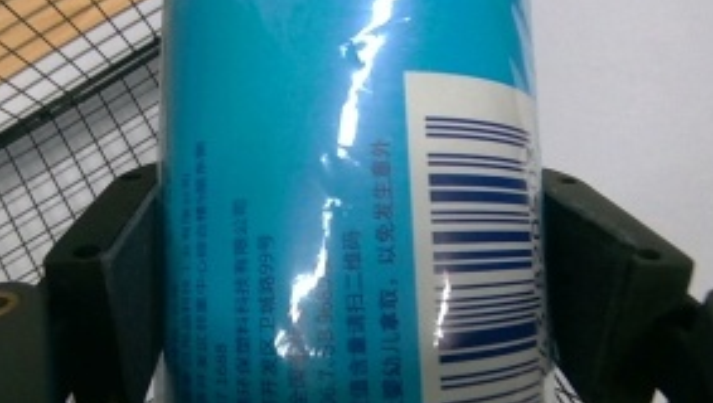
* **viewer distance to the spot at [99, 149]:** 9.8 in
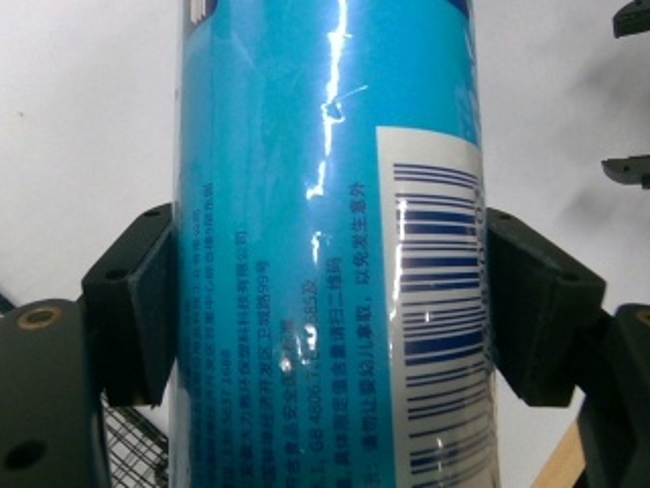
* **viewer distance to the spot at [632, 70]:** 11.8 in
